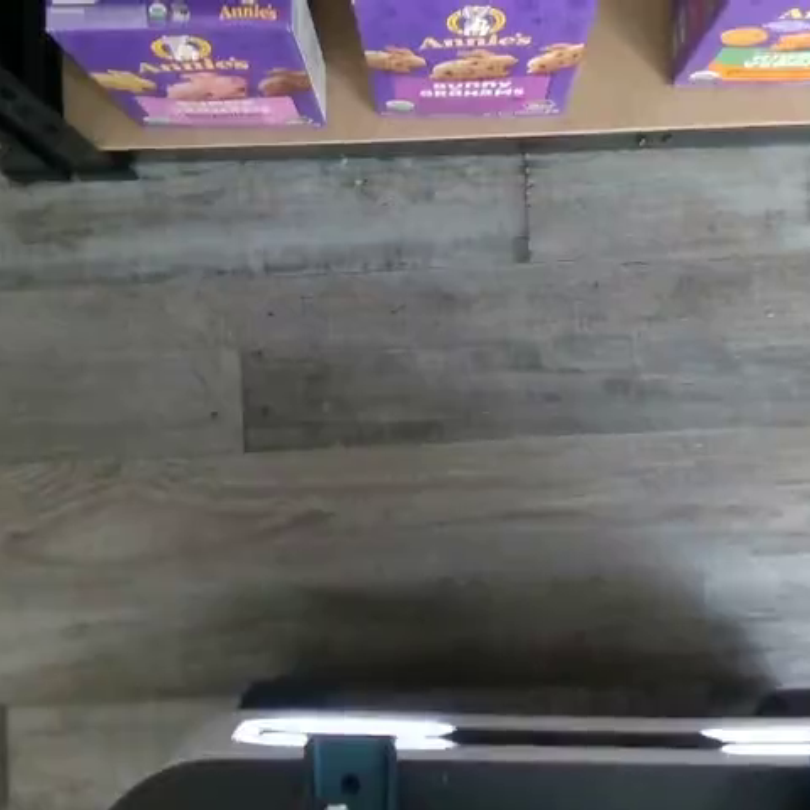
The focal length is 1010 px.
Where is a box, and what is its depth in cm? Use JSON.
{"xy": [502, 59], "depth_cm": 64.9}
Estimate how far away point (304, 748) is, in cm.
49.8
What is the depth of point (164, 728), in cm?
82.0
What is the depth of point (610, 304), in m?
0.82
